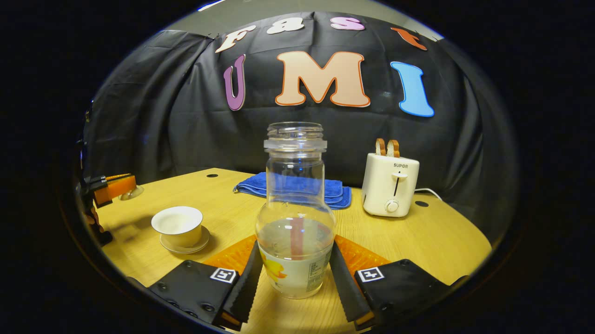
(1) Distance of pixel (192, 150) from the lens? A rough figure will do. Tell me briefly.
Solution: Approximately 31 inches.
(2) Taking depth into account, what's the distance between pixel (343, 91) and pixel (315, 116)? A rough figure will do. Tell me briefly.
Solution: About 6 inches, straight-line.
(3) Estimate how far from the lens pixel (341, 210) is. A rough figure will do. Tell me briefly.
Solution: 14 inches, roughly.
